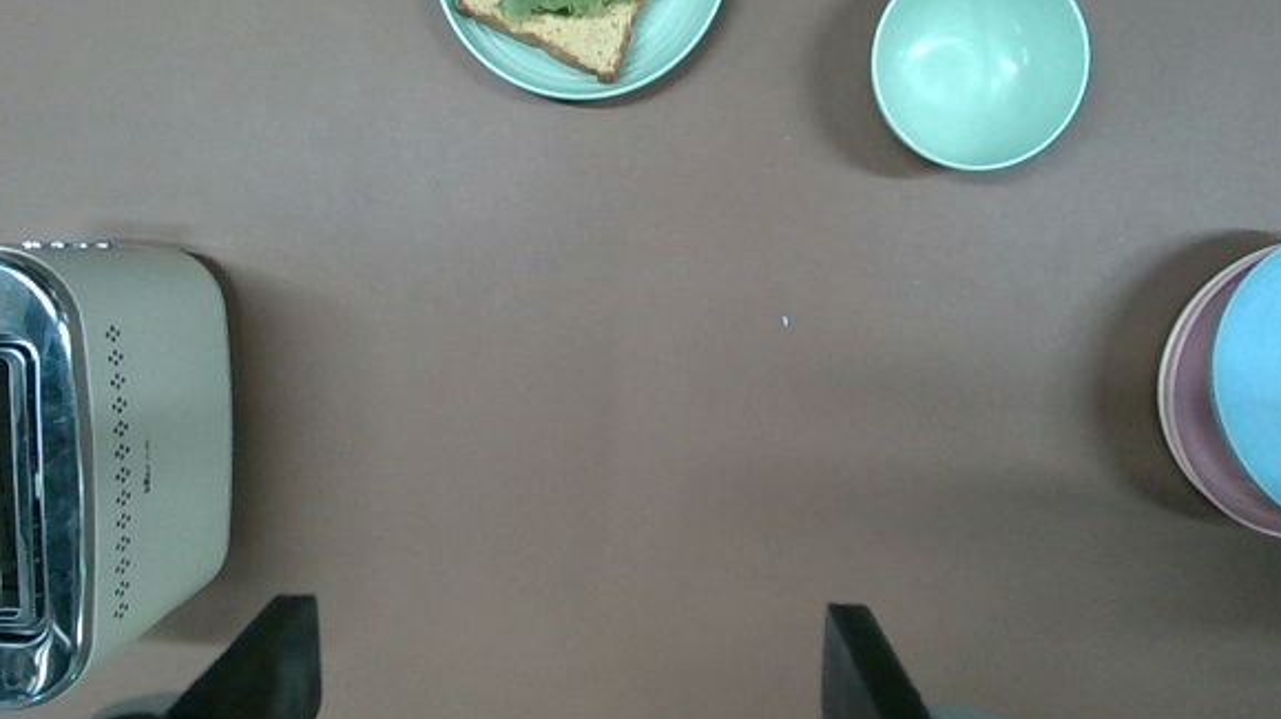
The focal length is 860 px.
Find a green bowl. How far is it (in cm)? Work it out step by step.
Pixel: (981, 60)
Endpoints: (872, 59), (1089, 59)
Size in the image = 1089 - 872 = 217 px
Actual size ≈ 13.3 cm
Distance from the camera = focal length × actual size / size in the image = 860 × 13.3 / 217 = 52.7 cm
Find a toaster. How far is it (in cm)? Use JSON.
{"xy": [71, 361], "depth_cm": 44.4}
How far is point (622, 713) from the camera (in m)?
0.63
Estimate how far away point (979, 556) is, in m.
0.61
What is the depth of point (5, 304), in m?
0.44
